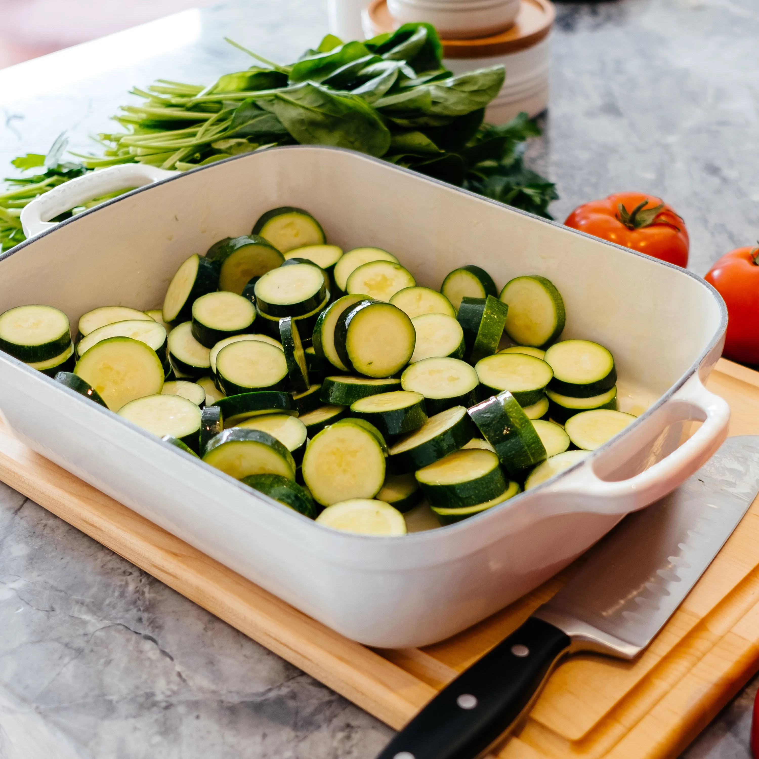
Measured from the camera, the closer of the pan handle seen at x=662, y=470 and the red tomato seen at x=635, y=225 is the pan handle.
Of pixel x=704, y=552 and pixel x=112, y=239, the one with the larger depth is pixel x=112, y=239.
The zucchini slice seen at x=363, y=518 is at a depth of sixty-two centimetres.
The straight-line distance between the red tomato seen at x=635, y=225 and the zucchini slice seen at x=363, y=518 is forty-five centimetres.
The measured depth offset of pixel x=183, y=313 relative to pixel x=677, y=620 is seventeen centimetres.
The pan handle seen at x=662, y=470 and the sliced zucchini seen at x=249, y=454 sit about twenty centimetres from each other.
